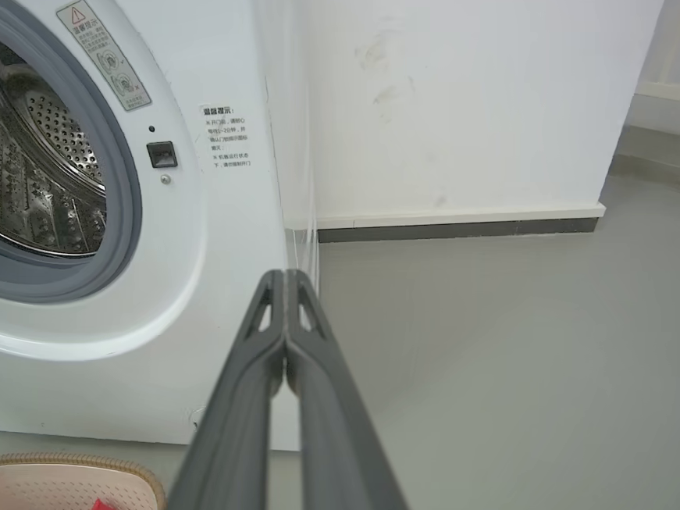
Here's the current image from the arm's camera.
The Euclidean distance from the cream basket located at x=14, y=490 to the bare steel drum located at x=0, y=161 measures 52.2 cm.
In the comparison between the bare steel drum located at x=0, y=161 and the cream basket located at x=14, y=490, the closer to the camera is the cream basket.
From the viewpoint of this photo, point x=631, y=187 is 119.8 cm away.
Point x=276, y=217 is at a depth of 32.8 cm.
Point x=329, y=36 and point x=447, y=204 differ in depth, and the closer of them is point x=329, y=36.
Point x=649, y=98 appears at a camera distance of 120.7 cm.
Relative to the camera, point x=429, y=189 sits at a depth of 96.9 cm.
